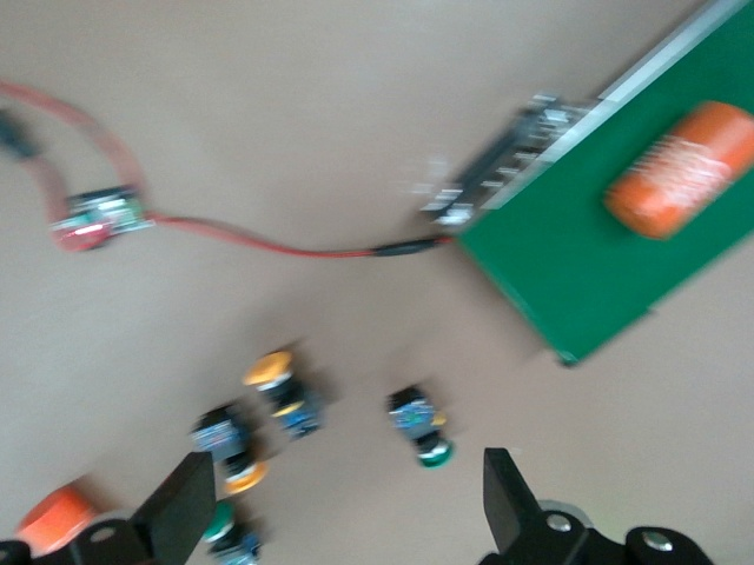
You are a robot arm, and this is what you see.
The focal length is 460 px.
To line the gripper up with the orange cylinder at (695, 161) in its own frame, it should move 21.7cm to the right and 13.3cm up.
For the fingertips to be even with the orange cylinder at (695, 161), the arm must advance 14.6cm.
